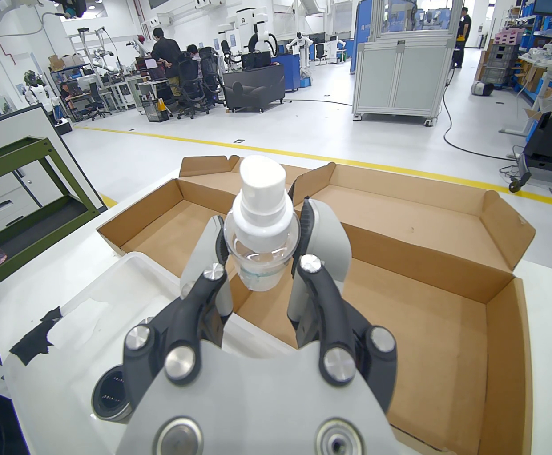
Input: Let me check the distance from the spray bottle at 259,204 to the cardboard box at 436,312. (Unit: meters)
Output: Somewhere around 0.327 m.
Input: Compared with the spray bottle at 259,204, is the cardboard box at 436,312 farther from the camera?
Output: yes
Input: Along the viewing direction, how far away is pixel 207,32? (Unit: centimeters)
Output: Looks like 459.4 cm.
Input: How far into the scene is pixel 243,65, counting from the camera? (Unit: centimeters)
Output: It's about 316.7 cm away.
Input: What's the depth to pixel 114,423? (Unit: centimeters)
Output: Close to 23.9 cm.
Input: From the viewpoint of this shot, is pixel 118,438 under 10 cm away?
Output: no
